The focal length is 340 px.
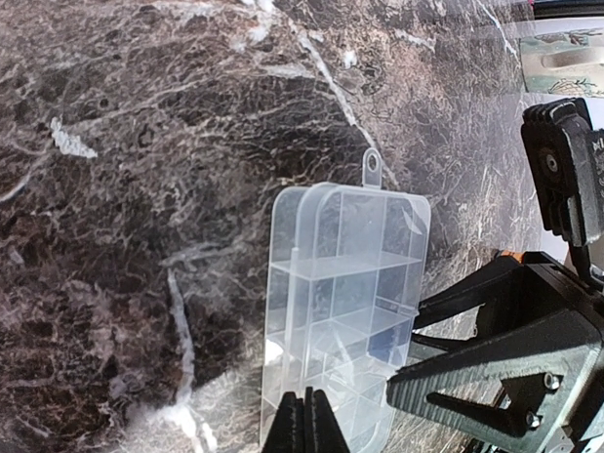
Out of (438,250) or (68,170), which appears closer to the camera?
(68,170)

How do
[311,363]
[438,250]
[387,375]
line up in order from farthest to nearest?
1. [438,250]
2. [387,375]
3. [311,363]

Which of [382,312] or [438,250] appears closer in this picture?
[382,312]

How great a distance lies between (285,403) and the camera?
82mm

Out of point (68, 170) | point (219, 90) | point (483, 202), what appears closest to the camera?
point (68, 170)

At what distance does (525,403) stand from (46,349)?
166 millimetres

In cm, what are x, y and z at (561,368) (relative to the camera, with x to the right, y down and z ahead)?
(9.2, 5.0, 8.6)

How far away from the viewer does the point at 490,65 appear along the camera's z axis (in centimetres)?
23.1

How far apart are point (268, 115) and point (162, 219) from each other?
44 millimetres

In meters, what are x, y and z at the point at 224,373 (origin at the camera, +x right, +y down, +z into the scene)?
(-0.025, 0.047, 0.099)

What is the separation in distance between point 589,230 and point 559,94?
34.5cm

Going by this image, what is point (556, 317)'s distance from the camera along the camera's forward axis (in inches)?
3.88

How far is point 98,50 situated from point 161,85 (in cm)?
1.9

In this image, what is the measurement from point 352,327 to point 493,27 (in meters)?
0.295

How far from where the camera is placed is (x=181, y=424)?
90 mm

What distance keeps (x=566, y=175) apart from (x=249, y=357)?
13.5 centimetres

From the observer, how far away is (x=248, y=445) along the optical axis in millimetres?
110

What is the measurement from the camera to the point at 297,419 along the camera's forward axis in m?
0.077

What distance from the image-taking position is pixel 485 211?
24.2cm

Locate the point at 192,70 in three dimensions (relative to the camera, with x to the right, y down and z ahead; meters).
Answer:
(-0.029, -0.041, 0.079)

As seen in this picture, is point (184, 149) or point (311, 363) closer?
point (184, 149)

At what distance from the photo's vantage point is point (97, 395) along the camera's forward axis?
0.071 m

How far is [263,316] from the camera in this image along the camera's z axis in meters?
0.107
